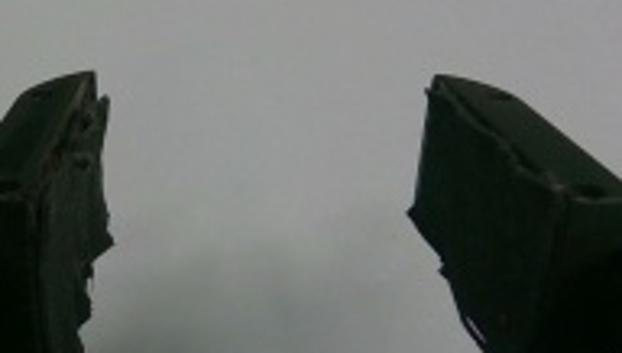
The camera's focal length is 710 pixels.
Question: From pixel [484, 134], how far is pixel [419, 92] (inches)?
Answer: ~5 inches

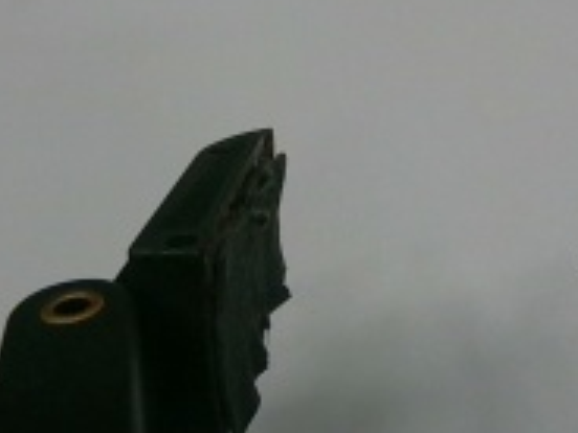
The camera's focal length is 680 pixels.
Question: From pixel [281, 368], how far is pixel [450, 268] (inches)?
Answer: ~2 inches

